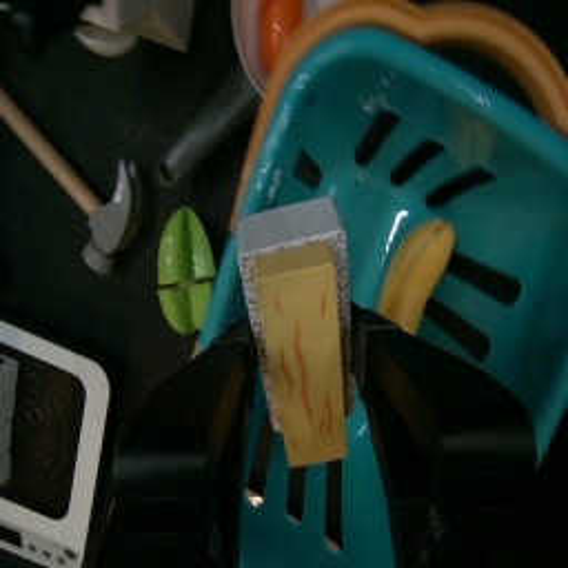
Question: What's the camera's distance to point (473, 311)?
Answer: About 249 mm.

Question: Compare the depth of point (380, 216) and point (427, 367). Which is farther?
Answer: Point (380, 216).

Question: Now find how far point (302, 92) is from point (473, 311).
Answer: About 173 mm.

